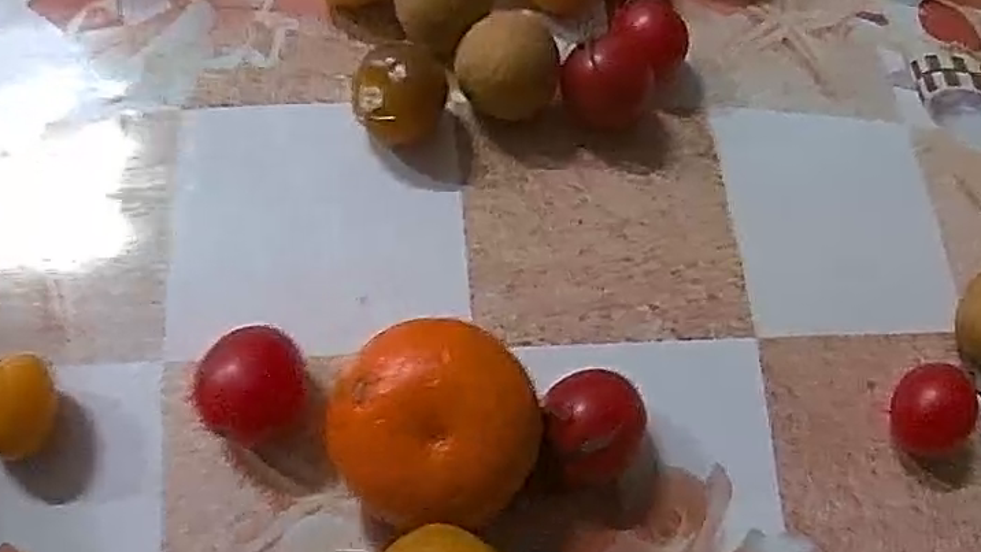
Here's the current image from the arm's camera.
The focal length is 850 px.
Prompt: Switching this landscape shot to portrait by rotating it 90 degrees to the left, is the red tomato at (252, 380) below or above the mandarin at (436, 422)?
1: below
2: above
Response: 1

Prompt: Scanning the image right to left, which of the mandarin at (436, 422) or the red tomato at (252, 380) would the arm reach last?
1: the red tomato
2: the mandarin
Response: 1

